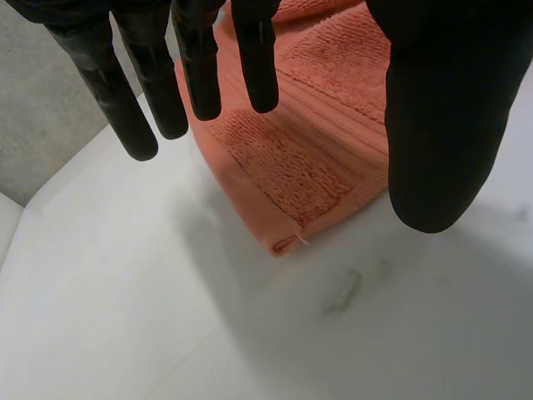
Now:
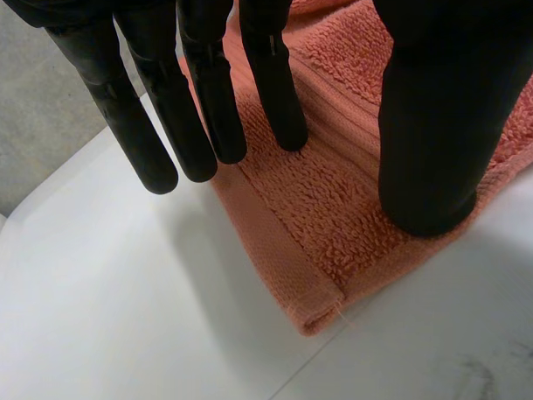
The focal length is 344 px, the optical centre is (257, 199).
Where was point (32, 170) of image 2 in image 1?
[45, 163]
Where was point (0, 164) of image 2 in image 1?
[15, 158]
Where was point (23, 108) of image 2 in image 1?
[34, 106]
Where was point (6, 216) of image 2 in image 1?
[23, 206]
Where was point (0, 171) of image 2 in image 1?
[15, 164]
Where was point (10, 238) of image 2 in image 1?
[30, 225]
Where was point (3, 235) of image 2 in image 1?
[22, 223]
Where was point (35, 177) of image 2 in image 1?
[47, 169]
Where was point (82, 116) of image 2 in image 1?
[89, 113]
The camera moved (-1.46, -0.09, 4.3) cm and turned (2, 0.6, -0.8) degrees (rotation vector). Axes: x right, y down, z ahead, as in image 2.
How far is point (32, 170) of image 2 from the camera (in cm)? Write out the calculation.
In image 1: (45, 163)
Lens distortion: small
Without the rotation = (45, 163) rotated by (-2, -0.6, 0.8) degrees = (41, 172)
Disparity in x = 41 - 32 = 9 px, too small to triangulate
Estimated depth ≈ 52.7 cm
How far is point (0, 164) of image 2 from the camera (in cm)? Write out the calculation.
In image 1: (15, 158)
Lens distortion: small
Without the rotation = (15, 158) rotated by (-2, -0.6, 0.8) degrees = (11, 166)
Disparity in x = 11 - 0 = 11 px
Pixels from centre = 11 - 257 = -246 px
Depth = (focal length * move right - pixels from centre * move ahead) / disparity = (344 * (-1.46) - (-246) * 4.3) / 11 = (-502.24 - (-1057.8)) / 11 = 555.56 / 11 = 50.5 cm
